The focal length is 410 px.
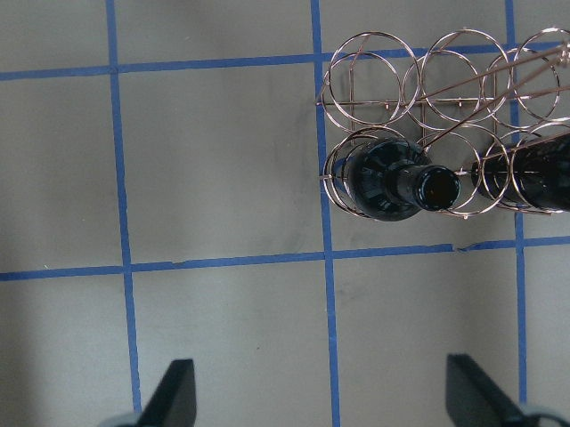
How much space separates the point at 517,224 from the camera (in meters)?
0.505

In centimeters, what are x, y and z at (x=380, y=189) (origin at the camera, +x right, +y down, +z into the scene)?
(7.1, -1.7, 32.5)

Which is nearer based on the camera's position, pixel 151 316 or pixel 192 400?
pixel 192 400

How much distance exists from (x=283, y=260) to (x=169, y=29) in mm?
305

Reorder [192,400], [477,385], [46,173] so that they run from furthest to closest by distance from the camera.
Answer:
[46,173] → [192,400] → [477,385]

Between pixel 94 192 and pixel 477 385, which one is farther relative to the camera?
pixel 94 192

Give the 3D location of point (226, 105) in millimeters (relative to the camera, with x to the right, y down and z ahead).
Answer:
(-76, -126, 490)

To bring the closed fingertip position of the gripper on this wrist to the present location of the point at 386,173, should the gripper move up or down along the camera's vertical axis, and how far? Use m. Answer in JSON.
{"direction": "up", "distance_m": 0.089}

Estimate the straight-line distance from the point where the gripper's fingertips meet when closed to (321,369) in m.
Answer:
0.375

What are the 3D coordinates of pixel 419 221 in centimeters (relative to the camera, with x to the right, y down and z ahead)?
(15.7, 1.4, 50.2)

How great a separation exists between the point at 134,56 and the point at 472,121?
0.405 meters

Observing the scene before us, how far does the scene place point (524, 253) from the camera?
507 mm

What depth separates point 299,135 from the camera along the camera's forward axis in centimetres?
49.4

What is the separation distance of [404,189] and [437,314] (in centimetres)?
29.5

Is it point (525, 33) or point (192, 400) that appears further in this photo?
point (525, 33)

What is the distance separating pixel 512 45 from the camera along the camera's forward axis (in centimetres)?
49.4

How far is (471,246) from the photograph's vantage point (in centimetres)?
50.5

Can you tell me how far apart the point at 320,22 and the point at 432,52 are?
137 millimetres

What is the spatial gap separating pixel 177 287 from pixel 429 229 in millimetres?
315

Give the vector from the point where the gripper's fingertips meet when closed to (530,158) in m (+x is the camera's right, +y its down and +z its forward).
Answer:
(0.209, -0.108, 0.217)

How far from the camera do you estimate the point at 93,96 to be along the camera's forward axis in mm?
485

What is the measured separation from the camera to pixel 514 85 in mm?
466

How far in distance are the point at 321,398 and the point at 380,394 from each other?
0.073m

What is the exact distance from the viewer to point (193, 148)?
1.612ft

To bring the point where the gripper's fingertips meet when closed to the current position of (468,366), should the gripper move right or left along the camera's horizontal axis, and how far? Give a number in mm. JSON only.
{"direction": "right", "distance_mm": 47}

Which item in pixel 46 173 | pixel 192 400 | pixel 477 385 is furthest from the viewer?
pixel 46 173

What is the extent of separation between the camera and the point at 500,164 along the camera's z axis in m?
0.425
